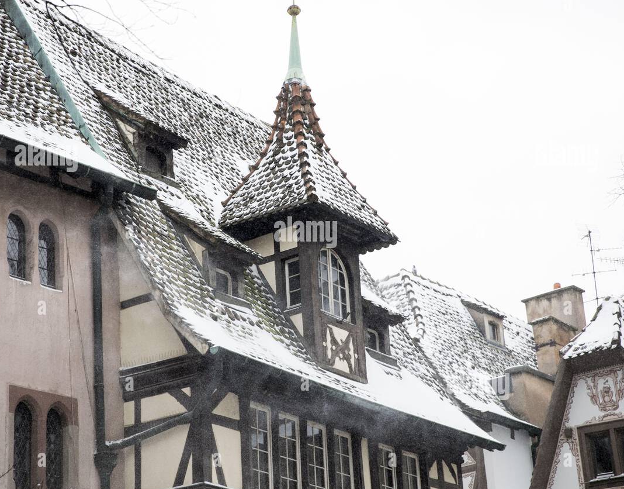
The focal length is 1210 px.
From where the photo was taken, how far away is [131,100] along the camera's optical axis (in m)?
22.3

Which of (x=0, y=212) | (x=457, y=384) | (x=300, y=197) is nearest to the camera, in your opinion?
(x=0, y=212)

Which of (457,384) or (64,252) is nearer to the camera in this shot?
(64,252)

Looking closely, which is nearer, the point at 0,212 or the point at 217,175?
the point at 0,212

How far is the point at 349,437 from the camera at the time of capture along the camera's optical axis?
67.9 ft

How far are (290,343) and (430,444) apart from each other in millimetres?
4541

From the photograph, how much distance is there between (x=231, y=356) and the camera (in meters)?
17.1

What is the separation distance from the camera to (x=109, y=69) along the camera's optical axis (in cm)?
2299

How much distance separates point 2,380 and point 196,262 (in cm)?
443

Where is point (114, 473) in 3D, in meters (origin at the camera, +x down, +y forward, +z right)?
(3.26, 17.18, -2.81)

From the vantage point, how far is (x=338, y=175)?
2274cm

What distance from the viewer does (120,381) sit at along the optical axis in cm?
1771

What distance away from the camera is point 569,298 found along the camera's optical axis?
118 ft

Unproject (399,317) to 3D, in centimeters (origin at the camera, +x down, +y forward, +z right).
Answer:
(146, 2412, 175)

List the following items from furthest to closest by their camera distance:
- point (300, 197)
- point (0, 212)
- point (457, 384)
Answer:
1. point (457, 384)
2. point (300, 197)
3. point (0, 212)

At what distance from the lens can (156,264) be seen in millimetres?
18095

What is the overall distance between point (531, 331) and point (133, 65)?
18.3 metres

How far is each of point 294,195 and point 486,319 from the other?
1482 cm

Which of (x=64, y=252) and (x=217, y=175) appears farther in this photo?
(x=217, y=175)

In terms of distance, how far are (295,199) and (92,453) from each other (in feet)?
20.0

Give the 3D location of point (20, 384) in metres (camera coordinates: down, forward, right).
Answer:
(1.87, 16.08, -3.88)

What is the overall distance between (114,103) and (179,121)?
118 inches

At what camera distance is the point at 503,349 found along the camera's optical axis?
3412 centimetres
